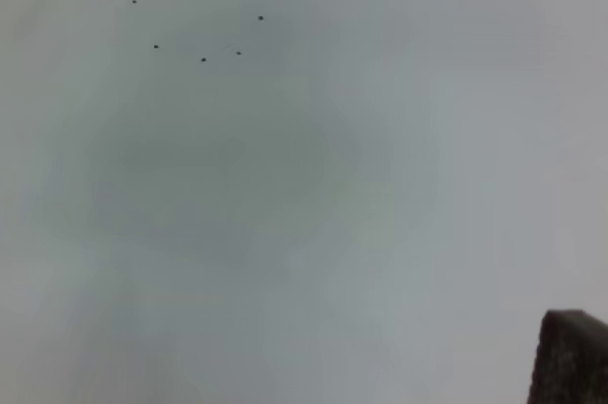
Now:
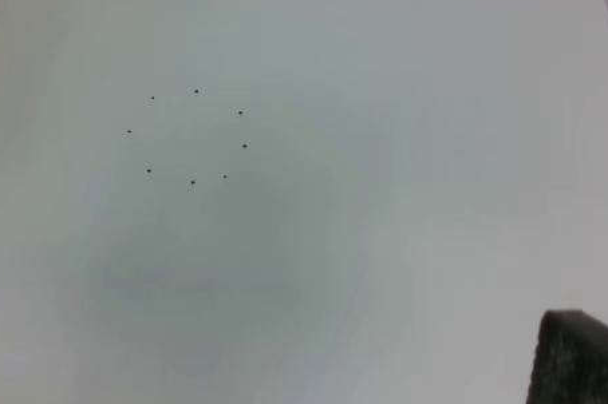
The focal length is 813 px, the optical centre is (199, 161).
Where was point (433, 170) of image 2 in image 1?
[464, 44]
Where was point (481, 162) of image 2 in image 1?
[517, 34]
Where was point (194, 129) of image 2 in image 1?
out of view
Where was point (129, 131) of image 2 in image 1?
[131, 2]
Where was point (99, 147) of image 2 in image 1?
[99, 21]
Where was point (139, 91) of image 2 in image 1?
out of view
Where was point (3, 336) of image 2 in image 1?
[2, 230]
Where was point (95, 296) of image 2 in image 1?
[98, 187]
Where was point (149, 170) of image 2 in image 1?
[153, 47]
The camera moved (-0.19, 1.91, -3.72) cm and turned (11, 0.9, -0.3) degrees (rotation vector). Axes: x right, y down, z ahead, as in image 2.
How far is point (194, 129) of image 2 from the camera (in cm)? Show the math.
Same point in image 1: out of view, so can't triangulate
Depth by eye: about 53.8 cm
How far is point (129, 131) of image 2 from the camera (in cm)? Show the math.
Same point in image 1: (131, 2)
Lens distortion: small
Corrected for the turn = (131, 2) rotated by (-11, -0.9, 0.3) degrees = (120, 160)
Parallax in y = 160 - 131 = 29 px
Pixels from centre = 160 - 161 = -1 px
Depth = (focal length * move down - pixels from centre * move ahead) / parallax = (813 * 1.91 - (-1) * (-3.72)) / 29 = (1552.83 - 3.72) / 29 = 1549.11 / 29 = 53.4 cm
